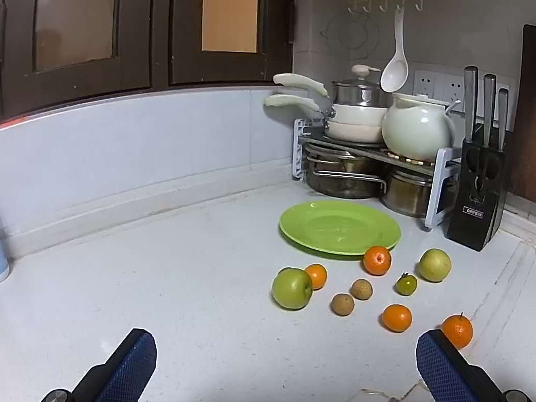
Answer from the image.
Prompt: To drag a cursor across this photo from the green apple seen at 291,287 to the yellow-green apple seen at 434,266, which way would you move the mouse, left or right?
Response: Right.

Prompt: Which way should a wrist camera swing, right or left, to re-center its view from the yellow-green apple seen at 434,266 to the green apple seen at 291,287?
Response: Left.

